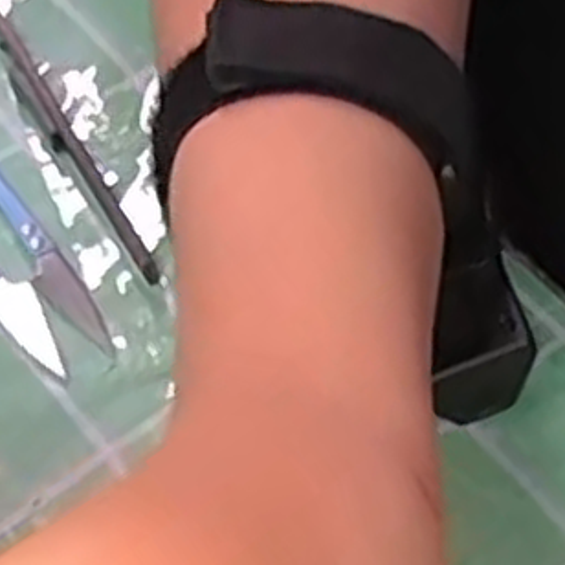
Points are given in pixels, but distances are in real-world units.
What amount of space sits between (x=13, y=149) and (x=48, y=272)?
4.6 cm

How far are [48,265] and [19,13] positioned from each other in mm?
92

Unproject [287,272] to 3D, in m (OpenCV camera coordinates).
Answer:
(0.001, -0.002, 0.207)

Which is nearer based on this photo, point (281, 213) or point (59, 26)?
point (281, 213)

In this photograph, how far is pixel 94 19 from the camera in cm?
38.6

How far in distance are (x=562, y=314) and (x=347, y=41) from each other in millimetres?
123

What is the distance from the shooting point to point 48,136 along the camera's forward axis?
35.5 cm

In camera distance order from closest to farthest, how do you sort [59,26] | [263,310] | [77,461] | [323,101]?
[263,310] → [323,101] → [77,461] → [59,26]

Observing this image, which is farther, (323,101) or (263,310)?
(323,101)

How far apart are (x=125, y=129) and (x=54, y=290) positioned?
0.191 feet

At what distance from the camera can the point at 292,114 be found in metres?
0.23

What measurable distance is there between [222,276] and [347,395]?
1.60 inches

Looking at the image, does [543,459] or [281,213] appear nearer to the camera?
[281,213]

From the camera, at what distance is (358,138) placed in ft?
0.76

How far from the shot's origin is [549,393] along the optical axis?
32.0cm

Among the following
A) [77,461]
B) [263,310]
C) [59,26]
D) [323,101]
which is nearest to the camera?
[263,310]

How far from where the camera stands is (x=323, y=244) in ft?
0.69

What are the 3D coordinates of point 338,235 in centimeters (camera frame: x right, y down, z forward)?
(1.0, -0.8, 21.3)

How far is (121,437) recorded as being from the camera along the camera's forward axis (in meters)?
0.31

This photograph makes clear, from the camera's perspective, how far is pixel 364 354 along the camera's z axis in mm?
192

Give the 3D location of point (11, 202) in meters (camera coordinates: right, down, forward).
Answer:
(-0.074, -0.021, 0.343)

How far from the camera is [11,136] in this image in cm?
36.5
